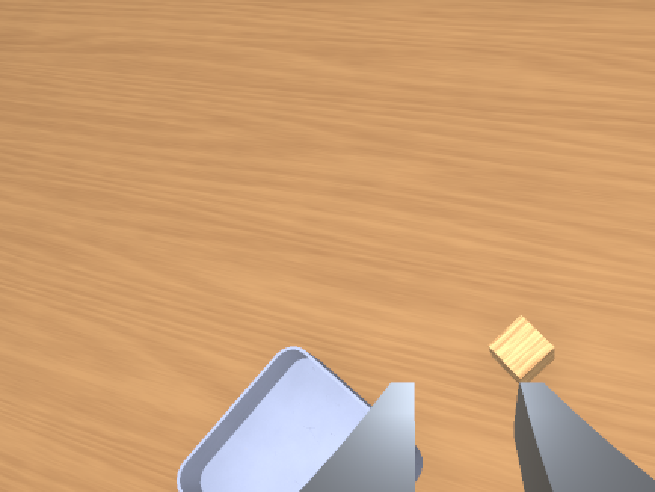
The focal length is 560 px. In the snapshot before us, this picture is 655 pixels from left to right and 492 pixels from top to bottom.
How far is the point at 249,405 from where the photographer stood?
0.47 meters

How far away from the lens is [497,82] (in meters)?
0.54

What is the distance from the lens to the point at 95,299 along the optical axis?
60.1cm

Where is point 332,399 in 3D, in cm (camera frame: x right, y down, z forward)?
(0.6, 12.6, 46.1)

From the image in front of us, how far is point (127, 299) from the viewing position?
1.925ft

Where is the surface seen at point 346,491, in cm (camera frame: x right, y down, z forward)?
(0.3, 3.5, 7.9)

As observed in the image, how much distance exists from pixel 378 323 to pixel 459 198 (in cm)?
13.6

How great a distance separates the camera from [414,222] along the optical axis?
0.51 meters

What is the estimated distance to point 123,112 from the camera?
0.71 metres

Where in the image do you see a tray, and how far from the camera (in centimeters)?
[269, 445], 46.4 centimeters

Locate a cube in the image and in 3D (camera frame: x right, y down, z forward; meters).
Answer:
[522,350], at (0.142, 0.077, 0.391)

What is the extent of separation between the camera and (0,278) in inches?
26.00

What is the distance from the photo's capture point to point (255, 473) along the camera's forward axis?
45.9cm
